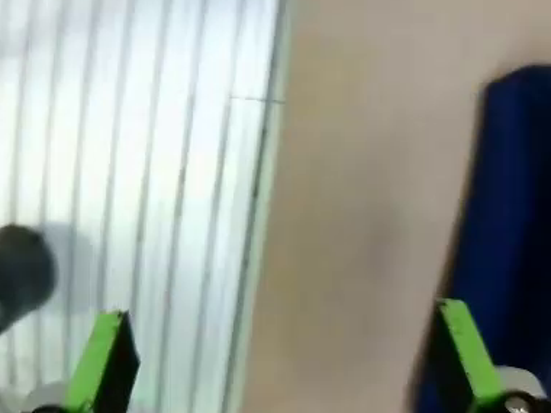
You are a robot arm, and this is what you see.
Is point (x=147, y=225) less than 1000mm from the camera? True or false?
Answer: true
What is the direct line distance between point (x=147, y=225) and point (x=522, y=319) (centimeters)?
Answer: around 29.9cm
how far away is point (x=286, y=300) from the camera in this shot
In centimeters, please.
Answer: around 28.3cm
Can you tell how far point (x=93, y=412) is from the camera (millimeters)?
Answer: around 100mm
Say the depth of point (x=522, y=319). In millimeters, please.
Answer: around 222mm
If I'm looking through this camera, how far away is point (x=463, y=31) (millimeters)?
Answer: around 258mm
